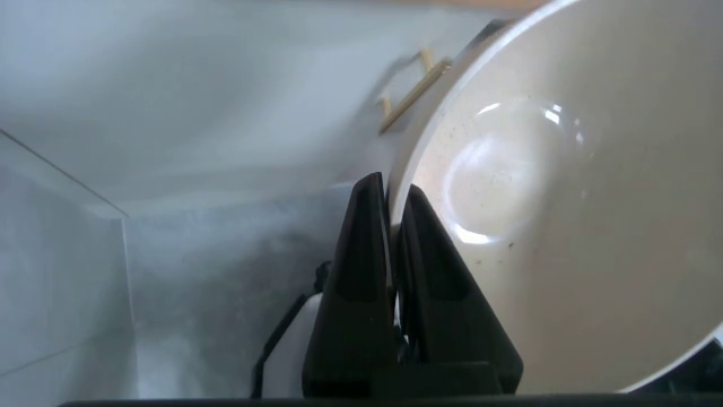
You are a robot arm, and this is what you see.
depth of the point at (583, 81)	17 centimetres
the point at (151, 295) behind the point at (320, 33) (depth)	55 centimetres
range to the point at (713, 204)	16 centimetres
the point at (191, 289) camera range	82 centimetres
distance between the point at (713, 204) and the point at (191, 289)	87 centimetres
